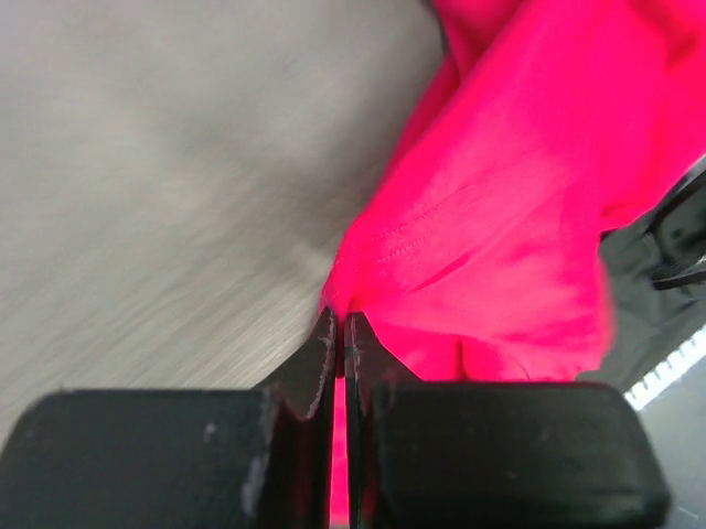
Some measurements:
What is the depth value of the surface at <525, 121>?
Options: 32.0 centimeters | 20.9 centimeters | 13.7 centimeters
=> 20.9 centimeters
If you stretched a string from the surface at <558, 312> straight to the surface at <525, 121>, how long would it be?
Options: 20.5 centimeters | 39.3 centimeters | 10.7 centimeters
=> 10.7 centimeters
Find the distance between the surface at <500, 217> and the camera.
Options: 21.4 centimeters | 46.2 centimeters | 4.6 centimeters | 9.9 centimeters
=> 21.4 centimeters
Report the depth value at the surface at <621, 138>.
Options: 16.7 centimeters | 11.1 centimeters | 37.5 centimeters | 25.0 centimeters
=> 25.0 centimeters
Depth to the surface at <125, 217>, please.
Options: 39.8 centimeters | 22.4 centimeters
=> 22.4 centimeters
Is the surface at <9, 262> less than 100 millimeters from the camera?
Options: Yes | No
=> No
